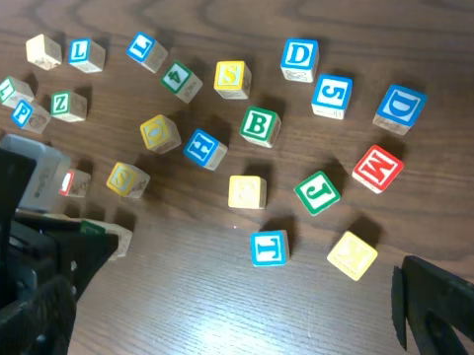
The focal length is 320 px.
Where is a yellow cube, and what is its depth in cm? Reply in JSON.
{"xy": [352, 256], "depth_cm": 26.7}
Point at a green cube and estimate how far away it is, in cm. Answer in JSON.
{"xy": [319, 195], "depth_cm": 28.2}
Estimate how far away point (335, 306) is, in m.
0.293
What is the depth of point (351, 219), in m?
0.298
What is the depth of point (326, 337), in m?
0.292
